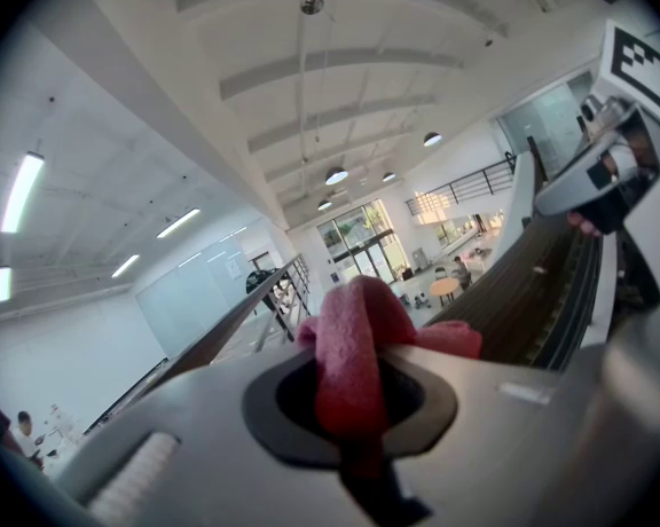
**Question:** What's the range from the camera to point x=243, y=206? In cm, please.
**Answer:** In this image, the depth of point x=243, y=206 is roughly 442.9 cm.

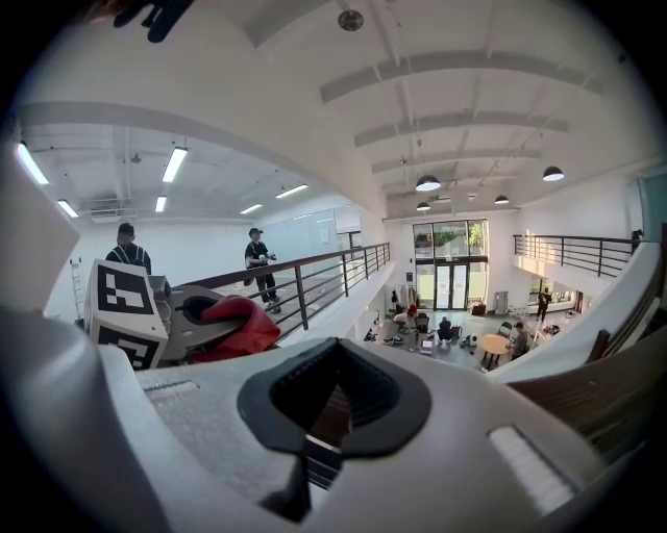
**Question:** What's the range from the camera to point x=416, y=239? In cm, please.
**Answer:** In this image, the depth of point x=416, y=239 is roughly 699.3 cm.

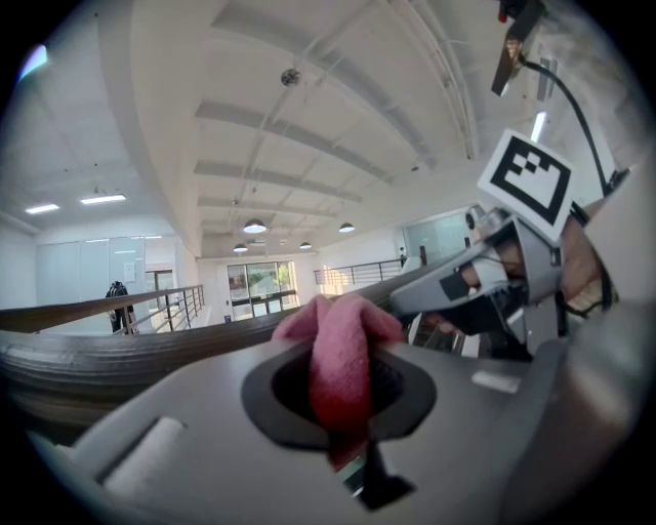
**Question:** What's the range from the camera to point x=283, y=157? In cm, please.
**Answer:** In this image, the depth of point x=283, y=157 is roughly 324.8 cm.

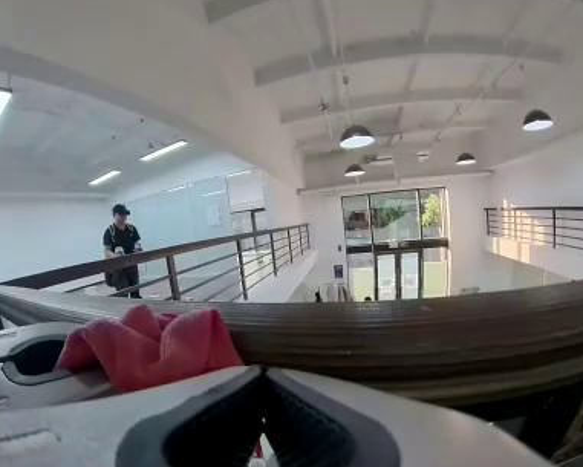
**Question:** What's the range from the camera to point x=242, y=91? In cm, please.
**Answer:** In this image, the depth of point x=242, y=91 is roughly 323.8 cm.

